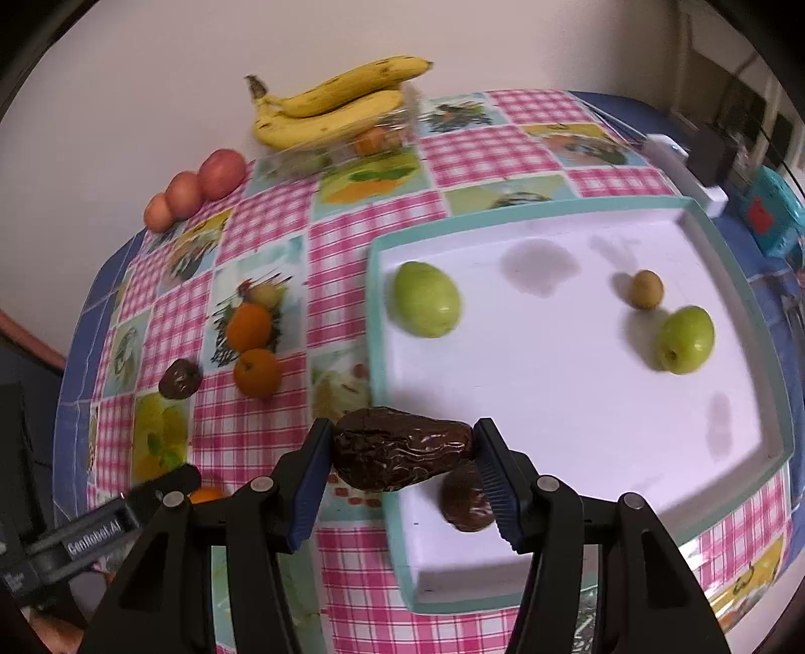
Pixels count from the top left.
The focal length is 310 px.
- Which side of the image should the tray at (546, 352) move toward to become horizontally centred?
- left
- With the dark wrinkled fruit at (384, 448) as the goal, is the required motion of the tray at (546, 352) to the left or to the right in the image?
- left
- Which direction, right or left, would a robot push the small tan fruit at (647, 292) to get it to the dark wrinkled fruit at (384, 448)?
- left
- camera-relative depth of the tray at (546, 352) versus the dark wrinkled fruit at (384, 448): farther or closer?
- farther
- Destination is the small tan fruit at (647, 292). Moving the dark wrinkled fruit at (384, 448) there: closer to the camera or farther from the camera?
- farther
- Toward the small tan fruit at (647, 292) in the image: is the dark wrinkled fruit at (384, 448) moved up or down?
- up
